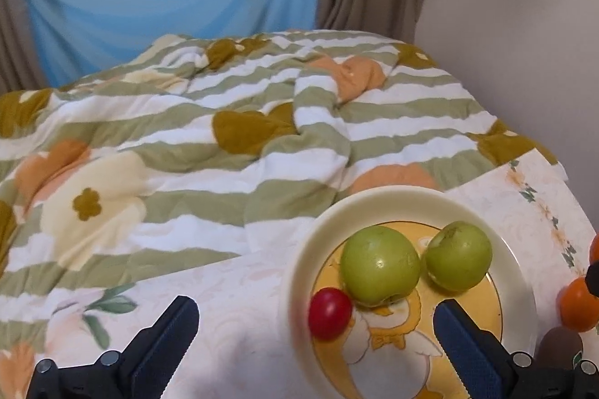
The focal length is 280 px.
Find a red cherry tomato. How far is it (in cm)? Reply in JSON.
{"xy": [330, 314], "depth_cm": 16.6}
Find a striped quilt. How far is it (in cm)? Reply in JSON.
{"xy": [161, 124], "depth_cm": 53.2}
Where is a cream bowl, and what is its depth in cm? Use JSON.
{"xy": [301, 260], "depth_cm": 18.4}
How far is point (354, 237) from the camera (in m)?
0.182
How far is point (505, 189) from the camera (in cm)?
29.2
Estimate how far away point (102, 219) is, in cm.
41.4
